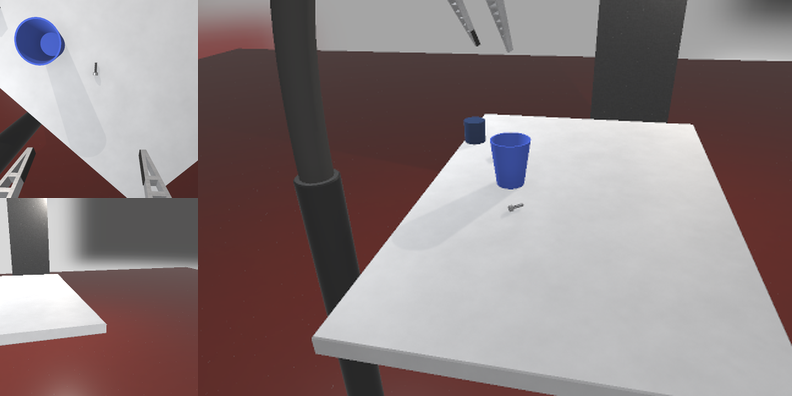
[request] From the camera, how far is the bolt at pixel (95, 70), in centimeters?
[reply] About 40.4 centimetres from the camera.
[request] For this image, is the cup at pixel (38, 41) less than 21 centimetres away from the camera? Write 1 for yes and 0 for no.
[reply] 0
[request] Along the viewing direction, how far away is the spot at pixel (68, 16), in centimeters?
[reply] 38.5 centimetres or so.
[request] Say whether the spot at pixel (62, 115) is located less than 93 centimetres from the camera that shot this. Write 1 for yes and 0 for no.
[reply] 1
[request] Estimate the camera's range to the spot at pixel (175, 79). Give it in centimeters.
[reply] The camera is 41.4 centimetres from the spot at pixel (175, 79).
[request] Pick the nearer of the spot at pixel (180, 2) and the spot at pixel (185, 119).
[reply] The spot at pixel (180, 2), I think.
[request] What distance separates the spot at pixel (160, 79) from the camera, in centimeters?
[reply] Maybe 41.5 centimetres.
